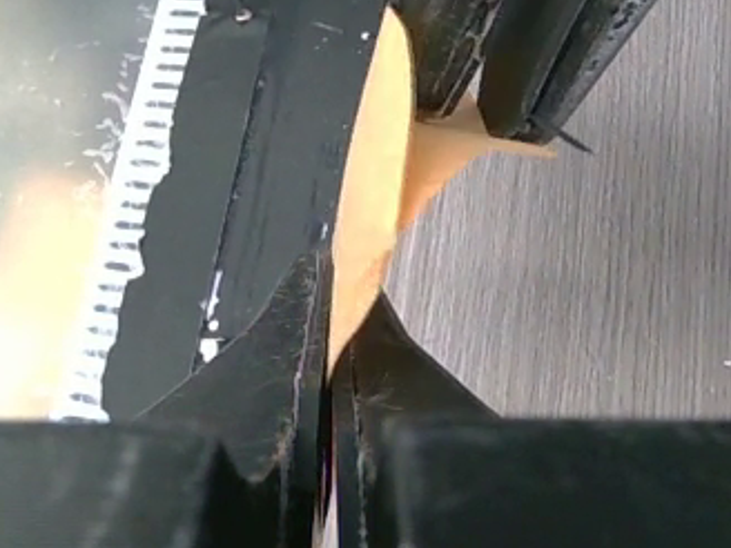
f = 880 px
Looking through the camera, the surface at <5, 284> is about 44.4 centimeters away.
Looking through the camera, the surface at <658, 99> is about 40.7 centimeters away.
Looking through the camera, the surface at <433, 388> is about 9.3 centimeters away.
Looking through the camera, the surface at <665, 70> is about 40.9 centimeters away.
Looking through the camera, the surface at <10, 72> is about 47.2 centimeters away.
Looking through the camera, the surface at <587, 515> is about 3.4 centimeters away.
